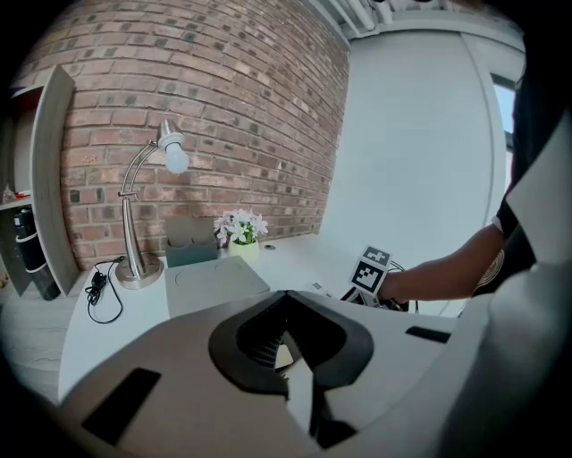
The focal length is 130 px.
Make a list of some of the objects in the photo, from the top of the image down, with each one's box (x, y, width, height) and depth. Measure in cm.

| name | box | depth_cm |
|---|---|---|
| green-gray box | [165, 238, 53, 29] | 36.6 |
| white flower pot | [228, 242, 31, 22] | 50.1 |
| gray flat box | [165, 257, 105, 61] | 26.9 |

